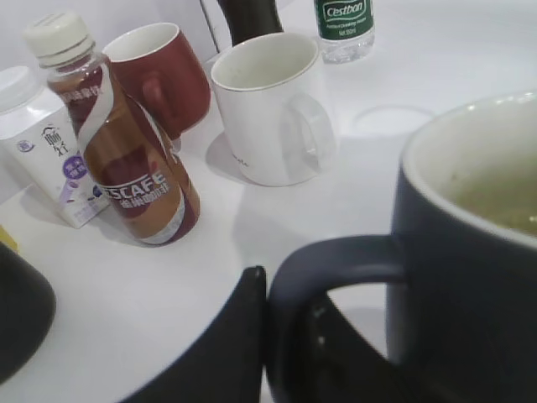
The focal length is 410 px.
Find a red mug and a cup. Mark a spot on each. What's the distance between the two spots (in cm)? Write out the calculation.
Red mug: pixel (159, 76), depth ≈ 37.0 cm
Cup: pixel (471, 278), depth ≈ 7.8 cm
Difference in the image plane ≈ 17.8 cm
Depth difference = 37.0 − 7.8 = 29.2 cm
Straight-line distance = √(difference in the image plane² + depth difference²) = √(17.8² + 29.2²) = 34.2 cm
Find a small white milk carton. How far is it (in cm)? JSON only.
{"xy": [47, 159], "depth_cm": 30.5}
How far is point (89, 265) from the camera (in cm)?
30.8
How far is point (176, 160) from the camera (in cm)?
28.8
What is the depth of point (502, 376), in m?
0.083
